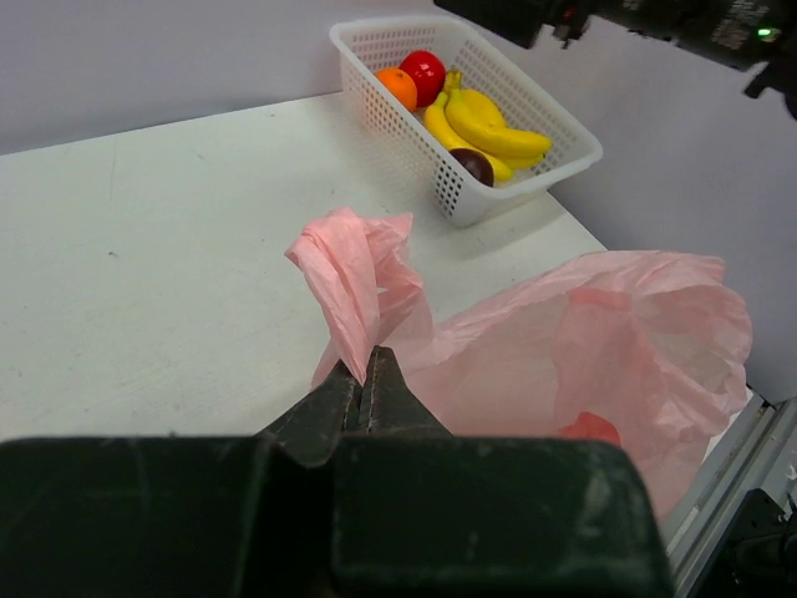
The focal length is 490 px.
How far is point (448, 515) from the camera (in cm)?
3.2
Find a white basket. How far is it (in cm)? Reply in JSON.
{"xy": [375, 44], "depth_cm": 70.2}
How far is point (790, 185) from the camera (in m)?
0.567
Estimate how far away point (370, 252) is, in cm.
13.3
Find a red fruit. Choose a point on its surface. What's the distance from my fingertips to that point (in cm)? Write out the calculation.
Where the fingertips would meet: at (371, 358), depth ≈ 14.9 cm
Red fruit: at (421, 65), depth ≈ 71.2 cm
Ahead = object depth - fingertip depth = 71.2 - 14.9 = 56.3 cm
Right of the fingertips ≈ 5.3 cm
Down from the fingertips ≈ -36.5 cm
Straight-line distance = √(ahead² + right² + down²) = √(56.3² + 5.3² + (-36.5)²) = 67.3 cm
